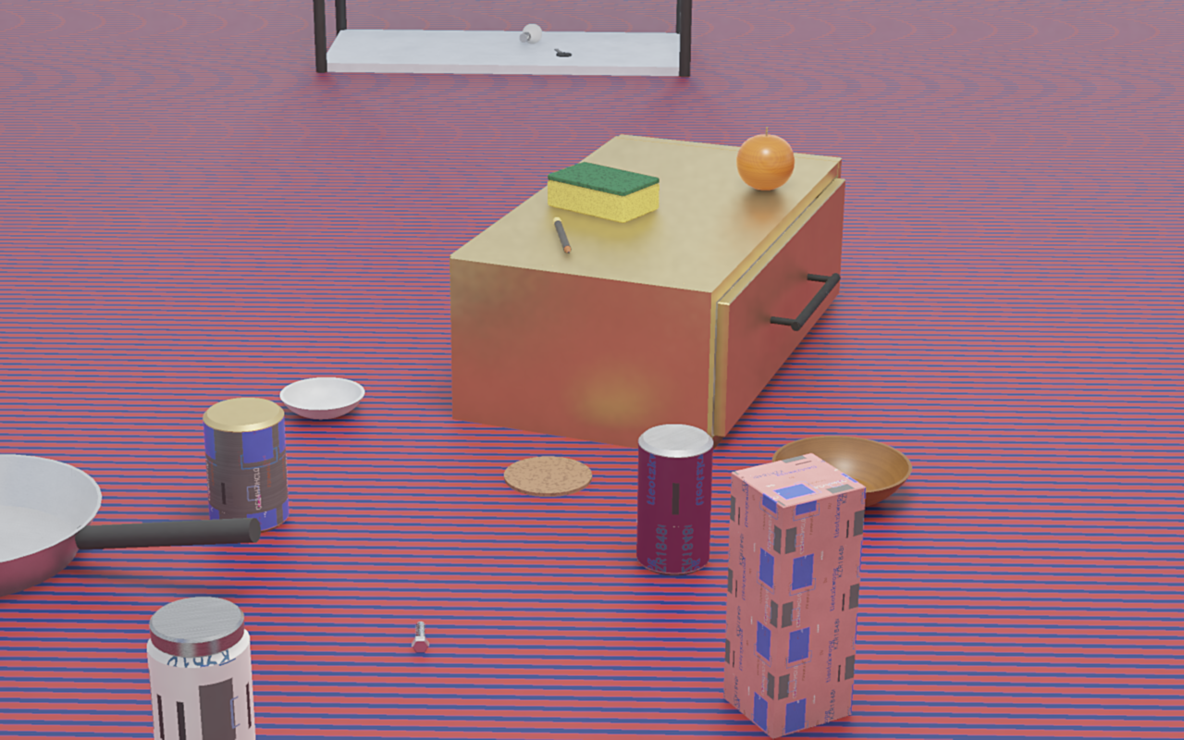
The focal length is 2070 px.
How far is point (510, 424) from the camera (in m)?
2.15
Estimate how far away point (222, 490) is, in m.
1.90
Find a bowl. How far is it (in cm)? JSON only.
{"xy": [322, 397], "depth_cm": 221.0}
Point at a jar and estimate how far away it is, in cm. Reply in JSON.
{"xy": [201, 672], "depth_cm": 144.5}
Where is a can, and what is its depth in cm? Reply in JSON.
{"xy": [246, 462], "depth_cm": 188.4}
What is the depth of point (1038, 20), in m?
4.02
